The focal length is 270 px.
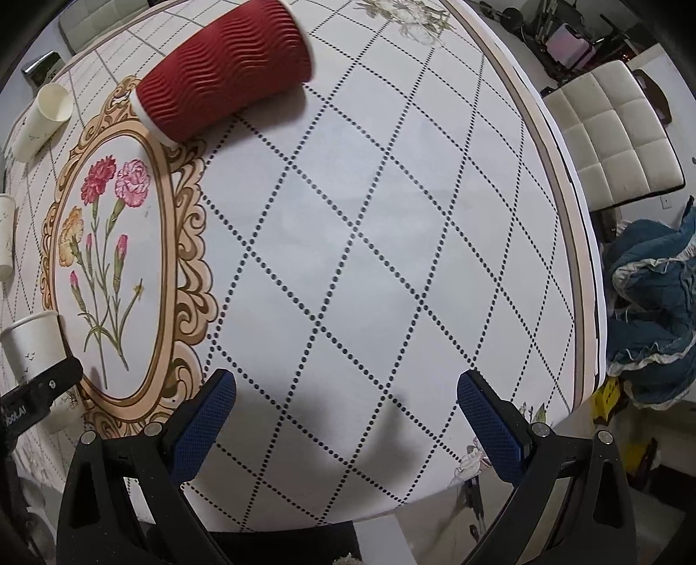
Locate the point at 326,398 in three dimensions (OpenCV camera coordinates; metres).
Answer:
(-0.013, 0.068, 0.167)

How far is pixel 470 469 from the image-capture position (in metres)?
0.181

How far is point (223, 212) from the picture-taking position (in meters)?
0.160

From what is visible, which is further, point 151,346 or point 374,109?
point 374,109

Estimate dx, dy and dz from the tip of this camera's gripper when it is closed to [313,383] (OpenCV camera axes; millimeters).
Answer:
(-22, 21, 37)

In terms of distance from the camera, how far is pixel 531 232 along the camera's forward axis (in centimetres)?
19.1

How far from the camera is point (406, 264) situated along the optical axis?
0.175 meters

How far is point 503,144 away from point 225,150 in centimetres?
24.0

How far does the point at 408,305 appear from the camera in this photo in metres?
0.175

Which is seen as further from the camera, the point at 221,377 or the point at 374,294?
the point at 374,294

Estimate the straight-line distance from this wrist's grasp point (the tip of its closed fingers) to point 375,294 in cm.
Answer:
5.9

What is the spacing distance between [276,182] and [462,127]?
16.5cm

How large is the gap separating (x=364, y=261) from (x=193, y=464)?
0.478 feet

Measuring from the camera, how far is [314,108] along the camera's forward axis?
168 mm

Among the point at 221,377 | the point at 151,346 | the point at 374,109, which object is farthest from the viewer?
the point at 374,109

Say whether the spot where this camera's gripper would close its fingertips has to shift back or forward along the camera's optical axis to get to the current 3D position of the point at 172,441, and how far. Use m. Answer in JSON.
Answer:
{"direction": "back", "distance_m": 0.071}

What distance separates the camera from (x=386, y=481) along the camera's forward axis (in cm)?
17.1

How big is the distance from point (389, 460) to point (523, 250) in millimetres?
201

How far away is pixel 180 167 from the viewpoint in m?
0.155

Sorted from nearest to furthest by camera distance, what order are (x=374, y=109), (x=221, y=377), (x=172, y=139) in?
(x=221, y=377) < (x=172, y=139) < (x=374, y=109)

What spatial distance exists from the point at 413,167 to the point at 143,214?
8.07 inches

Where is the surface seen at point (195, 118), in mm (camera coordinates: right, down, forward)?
(-97, -114, 125)

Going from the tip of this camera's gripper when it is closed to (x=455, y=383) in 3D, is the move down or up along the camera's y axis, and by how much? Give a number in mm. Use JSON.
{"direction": "down", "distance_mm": 29}

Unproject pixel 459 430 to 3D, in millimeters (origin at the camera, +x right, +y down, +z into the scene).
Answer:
(89, 107, 179)

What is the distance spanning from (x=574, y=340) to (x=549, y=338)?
5.0cm

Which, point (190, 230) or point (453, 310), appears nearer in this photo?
point (190, 230)

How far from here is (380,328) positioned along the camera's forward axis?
0.566ft
